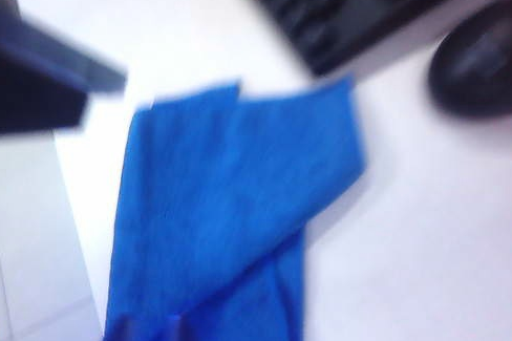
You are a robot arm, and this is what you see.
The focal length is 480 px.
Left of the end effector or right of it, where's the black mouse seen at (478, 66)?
right

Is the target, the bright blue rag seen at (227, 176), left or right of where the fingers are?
right

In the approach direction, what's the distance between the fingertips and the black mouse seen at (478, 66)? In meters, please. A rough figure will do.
0.17

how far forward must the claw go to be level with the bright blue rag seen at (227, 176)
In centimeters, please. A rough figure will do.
19

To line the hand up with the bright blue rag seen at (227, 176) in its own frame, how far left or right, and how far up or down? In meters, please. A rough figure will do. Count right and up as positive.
[0.02, -0.10]

